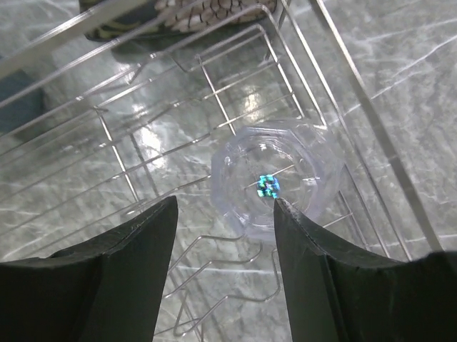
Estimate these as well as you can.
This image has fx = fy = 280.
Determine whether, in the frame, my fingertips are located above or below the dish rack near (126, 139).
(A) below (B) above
(A) below

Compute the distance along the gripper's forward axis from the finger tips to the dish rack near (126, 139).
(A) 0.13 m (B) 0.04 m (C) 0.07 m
(A) 0.13 m

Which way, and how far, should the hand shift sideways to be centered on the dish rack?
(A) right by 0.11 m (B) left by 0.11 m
(B) left by 0.11 m

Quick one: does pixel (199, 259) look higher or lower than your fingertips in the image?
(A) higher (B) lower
(B) lower

